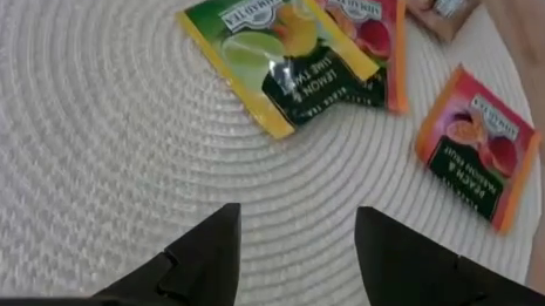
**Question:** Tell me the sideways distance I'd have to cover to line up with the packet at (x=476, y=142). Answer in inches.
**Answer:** 3.9 to the right

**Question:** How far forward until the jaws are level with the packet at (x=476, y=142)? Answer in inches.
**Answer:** 3.9

